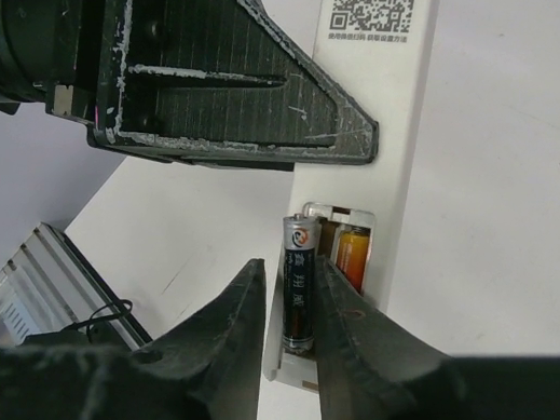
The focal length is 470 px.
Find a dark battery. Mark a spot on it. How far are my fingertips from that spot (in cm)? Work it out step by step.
Where the fingertips would meet: pixel (290, 269), depth ≈ 14.9 cm
Dark battery: pixel (302, 226), depth ≈ 14.9 cm
Ahead = object depth − fingertip depth = 14.9 − 14.9 = 0.0 cm
Right of the fingertips ≈ 0.4 cm
Down from the fingertips ≈ -1.4 cm
Total distance = √(ahead² + right² + down²) = √(0.0² + 0.4² + (-1.4)²) = 1.5 cm
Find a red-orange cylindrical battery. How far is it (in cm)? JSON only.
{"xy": [356, 239], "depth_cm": 14.8}
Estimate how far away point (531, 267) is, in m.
0.428
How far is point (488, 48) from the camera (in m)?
0.531
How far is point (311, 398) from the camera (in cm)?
45.6
